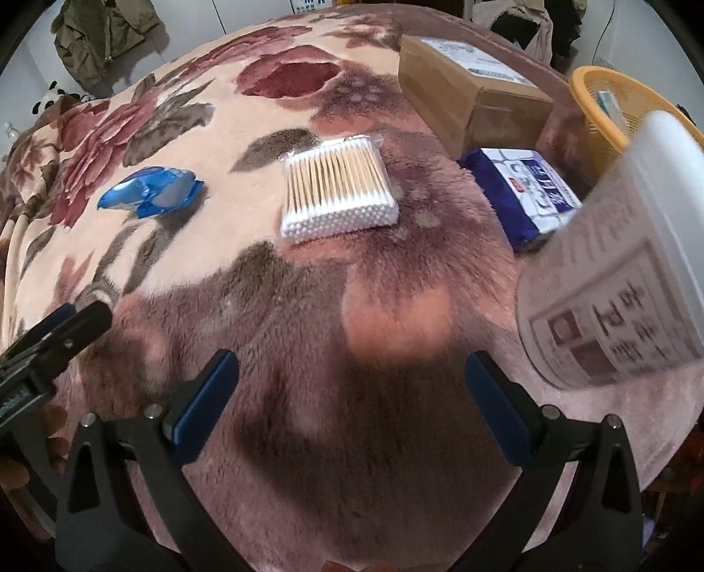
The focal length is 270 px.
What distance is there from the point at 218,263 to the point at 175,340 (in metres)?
0.068

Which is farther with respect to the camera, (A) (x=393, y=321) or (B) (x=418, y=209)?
(B) (x=418, y=209)

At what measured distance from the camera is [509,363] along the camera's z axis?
12.7cm

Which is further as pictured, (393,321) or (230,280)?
(230,280)

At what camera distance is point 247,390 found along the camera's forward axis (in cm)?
14.7

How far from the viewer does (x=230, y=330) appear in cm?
16.6

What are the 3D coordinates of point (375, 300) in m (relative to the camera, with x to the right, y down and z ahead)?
(0.016, 0.011, 0.153)

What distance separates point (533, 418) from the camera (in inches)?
2.36

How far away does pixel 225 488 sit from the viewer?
0.388ft

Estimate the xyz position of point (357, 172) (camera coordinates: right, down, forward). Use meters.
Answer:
(0.006, -0.070, 0.165)

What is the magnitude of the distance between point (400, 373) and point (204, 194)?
22.3 cm

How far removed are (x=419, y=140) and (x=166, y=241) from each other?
0.244 meters

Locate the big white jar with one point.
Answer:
(616, 281)

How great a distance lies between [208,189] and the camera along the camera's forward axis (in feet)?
0.721

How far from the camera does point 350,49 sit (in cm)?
31.9

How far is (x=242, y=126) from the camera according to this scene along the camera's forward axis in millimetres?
248

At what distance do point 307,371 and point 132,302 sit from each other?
0.576 ft

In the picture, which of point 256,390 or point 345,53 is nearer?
point 256,390

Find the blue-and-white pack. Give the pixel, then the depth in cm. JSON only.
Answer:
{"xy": [528, 193], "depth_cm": 15.5}
